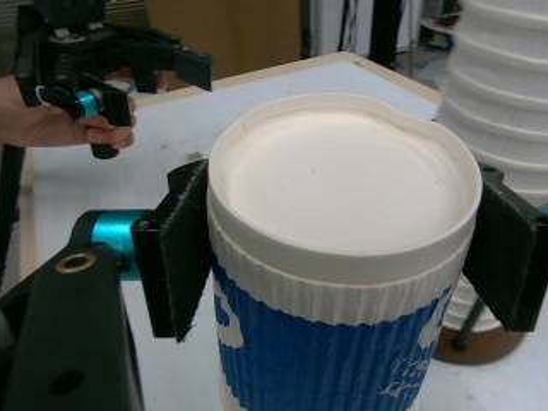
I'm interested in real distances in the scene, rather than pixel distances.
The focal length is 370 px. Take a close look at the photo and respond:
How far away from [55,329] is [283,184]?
46 millimetres

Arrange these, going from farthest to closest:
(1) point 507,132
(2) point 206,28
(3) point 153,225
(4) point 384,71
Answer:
(2) point 206,28
(4) point 384,71
(1) point 507,132
(3) point 153,225

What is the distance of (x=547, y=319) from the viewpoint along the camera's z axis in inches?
9.76

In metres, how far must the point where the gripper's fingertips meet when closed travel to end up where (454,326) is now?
0.171

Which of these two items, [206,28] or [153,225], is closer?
[153,225]

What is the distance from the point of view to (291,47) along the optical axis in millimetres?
2018

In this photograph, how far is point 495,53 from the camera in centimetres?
13.9

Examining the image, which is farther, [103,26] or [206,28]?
[206,28]

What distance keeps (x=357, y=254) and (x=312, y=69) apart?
2.072ft

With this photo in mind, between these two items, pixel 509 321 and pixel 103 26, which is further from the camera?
pixel 103 26

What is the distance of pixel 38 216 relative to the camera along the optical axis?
15.05 inches

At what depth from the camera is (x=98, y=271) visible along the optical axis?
0.065 meters

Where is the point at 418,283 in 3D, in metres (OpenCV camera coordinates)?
(0.027, 0.014, 0.067)

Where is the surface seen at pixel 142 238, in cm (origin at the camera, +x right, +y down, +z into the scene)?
(-2.5, 0.6, 7.2)

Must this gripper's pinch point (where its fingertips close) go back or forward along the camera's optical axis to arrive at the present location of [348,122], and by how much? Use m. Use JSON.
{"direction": "back", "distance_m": 0.019}

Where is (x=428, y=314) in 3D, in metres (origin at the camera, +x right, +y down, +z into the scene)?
(0.032, 0.023, 0.076)

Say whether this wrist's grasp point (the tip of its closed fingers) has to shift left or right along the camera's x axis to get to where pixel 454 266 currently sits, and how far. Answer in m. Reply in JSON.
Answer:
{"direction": "right", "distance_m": 0.019}

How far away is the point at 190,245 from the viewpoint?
0.083m

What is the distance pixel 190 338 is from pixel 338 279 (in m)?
0.225

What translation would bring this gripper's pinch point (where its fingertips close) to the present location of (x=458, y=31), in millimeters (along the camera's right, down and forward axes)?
(66, -85, 50)

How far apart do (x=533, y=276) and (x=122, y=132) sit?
1.127ft

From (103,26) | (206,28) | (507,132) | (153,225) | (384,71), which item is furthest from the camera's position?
(206,28)

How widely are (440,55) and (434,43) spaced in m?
0.253

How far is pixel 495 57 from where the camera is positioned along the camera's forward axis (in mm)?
140

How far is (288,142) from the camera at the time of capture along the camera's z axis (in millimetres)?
86

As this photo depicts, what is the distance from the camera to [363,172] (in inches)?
3.20
